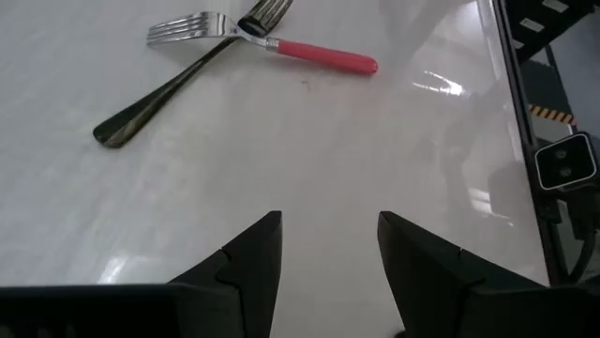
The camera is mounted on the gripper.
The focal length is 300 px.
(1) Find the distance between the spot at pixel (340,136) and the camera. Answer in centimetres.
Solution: 26 cm.
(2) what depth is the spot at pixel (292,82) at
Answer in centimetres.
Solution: 26 cm.
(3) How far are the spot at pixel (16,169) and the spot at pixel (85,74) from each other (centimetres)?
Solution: 8 cm.
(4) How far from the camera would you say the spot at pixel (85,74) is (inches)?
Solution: 8 in.
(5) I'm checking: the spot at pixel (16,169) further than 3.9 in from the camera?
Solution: Yes.
